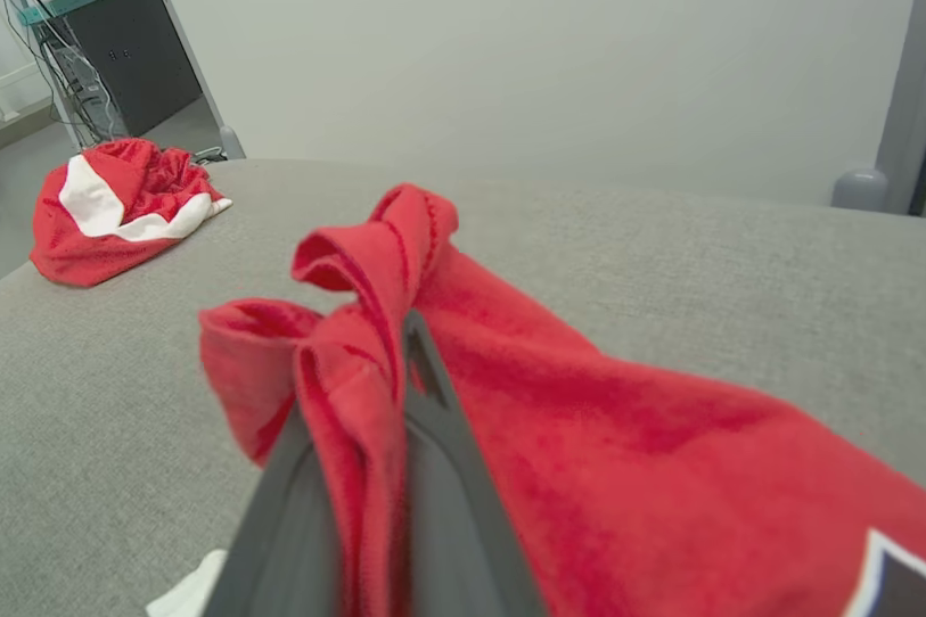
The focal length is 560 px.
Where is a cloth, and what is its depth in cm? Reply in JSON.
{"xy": [130, 197], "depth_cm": 44.5}
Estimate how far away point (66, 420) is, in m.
0.284
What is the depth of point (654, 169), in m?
0.595
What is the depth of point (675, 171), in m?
0.581
